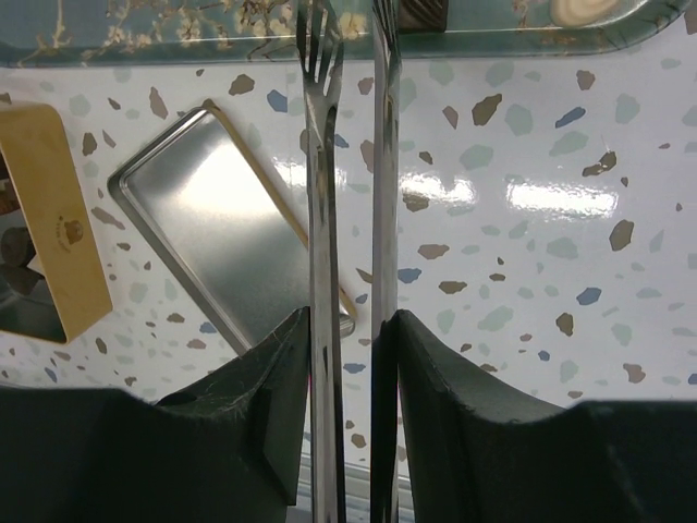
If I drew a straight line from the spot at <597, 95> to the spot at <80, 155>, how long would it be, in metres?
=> 0.357 metres
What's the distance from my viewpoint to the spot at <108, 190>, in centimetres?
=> 31.9 centimetres
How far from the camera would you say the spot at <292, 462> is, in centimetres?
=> 10.2 centimetres
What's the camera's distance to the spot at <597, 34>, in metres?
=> 0.207 metres
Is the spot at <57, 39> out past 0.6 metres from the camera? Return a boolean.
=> False
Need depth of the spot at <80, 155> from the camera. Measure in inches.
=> 12.9 inches
